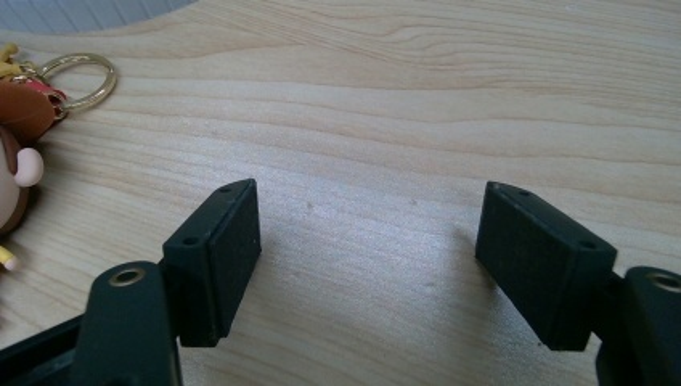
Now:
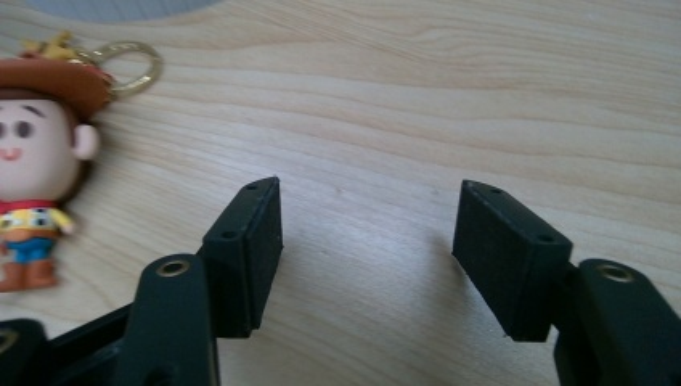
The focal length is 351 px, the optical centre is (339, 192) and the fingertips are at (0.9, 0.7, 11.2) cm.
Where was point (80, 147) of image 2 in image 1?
[20, 174]
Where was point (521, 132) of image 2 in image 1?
[501, 133]
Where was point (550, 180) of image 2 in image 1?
[533, 183]
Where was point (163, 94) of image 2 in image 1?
[119, 109]
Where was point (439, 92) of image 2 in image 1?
[414, 94]
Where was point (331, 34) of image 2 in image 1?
[299, 37]
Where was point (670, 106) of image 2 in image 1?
[657, 100]
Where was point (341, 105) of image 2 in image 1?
[311, 112]
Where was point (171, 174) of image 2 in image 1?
[128, 196]
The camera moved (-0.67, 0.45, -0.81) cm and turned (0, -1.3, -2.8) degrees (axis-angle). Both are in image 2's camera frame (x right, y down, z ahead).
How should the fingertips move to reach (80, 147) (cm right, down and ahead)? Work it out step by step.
In image 1: (20, 174)
Lens distortion: small
Without the rotation = (20, 174) rotated by (0, 1.3, 2.8) degrees = (35, 159)
Shift in x = 35 - 80 = -45 px
Pixels from centre = 35 - 339 = -304 px
Depth = (focal length * move right - pixels from centre * move ahead) / shift = (351 * (-0.67) - (-304) * (-0.81)) / (-45) = (-235.17 - 246.24) / (-45) = -481.41 / (-45) = 10.7 cm
Right of the camera = (x - centre x) * depth / focal length = (80 - 339) * 10.7 / 351 = -7.9 cm
Down from the camera = (y - centre y) * depth / focal length = (147 - 192) * 10.7 / 351 = -1.4 cm
Offset = (right, down, depth) - fingertips = (-7.9, -1.4, 10.7) - (0.9, 0.7, 11.2) = (-8.8, -2.1, -0.5) cm
Between the fingers? no
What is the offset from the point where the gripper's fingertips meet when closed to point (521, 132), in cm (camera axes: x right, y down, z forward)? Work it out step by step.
In image 1: (501, 133)
Lens distortion: small
Without the rotation = (501, 133) rotated by (0, 1.3, 2.8) degrees = (513, 141)
Shift in y = 141 - 132 = 9 px, too small to triangulate
Depth by eye ~ 13.4 cm
Right of the camera = (x - centre x) * depth / focal length = (521 - 339) * 13.4 / 351 = 6.9 cm
Down from the camera = (y - centre y) * depth / focal length = (132 - 192) * 13.4 / 351 = -2.3 cm
Offset = (right, down, depth) - fingertips = (6.9, -2.3, 13.4) - (0.9, 0.7, 11.2) = (6.0, -3.0, 2.2) cm
Between the fingers? no
